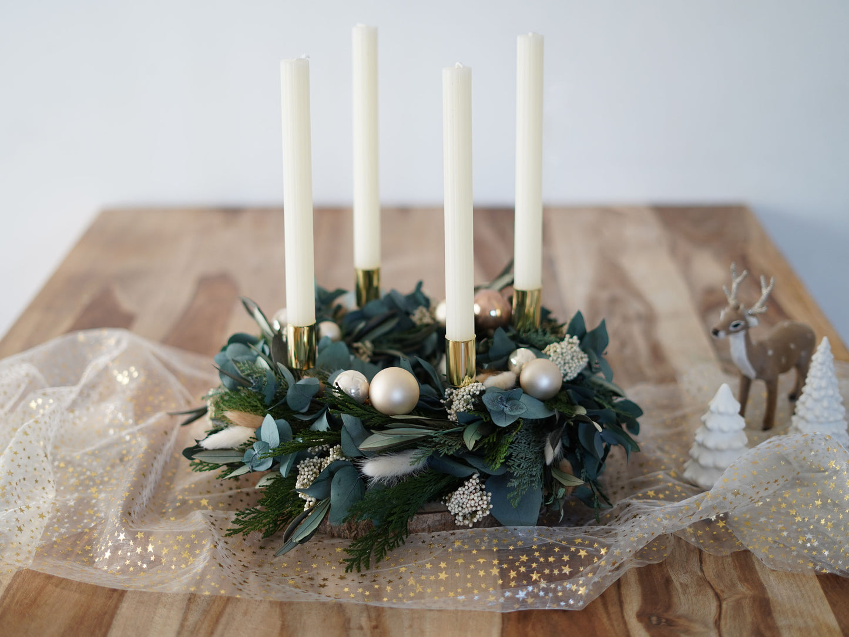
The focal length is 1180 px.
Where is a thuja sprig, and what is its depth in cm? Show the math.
Location: (392, 516)
Edge pixels: (345, 560), (443, 473)
Span in the image = √((443 − 345)² + (560 − 473)²) = 131 px
Real span ≈ 10.0 cm
Depth = focal length × real span ÷ span in the image = 1180 × 10.0 ÷ 131 = 90.1 cm
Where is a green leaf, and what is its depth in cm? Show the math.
Location: (391, 439)
Edge pixels: (359, 445), (429, 431)
Span in the image = √((429 − 359)² + (445 − 431)²) = 71 px
Real span ≈ 5.5 cm
Depth = focal length × real span ÷ span in the image = 1180 × 5.5 ÷ 71 = 91.4 cm
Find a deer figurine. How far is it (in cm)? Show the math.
Location: (765, 348)
Edge pixels: (731, 265), (791, 399)
Span in the image = √((791 − 731)² + (399 − 265)²) = 147 px
Real span ≈ 13.2 cm
Depth = focal length × real span ÷ span in the image = 1180 × 13.2 ÷ 147 = 106.0 cm
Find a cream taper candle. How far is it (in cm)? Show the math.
Location: (457, 201)
Edge pixels: (455, 66), (460, 339)
Span in the image = √((460 − 455)² + (339 − 66)²) = 273 px
Real span ≈ 20.9 cm
Depth = focal length × real span ÷ span in the image = 1180 × 20.9 ÷ 273 = 90.3 cm
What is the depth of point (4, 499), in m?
0.947
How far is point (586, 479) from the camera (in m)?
0.940
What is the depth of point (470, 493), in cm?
91.7
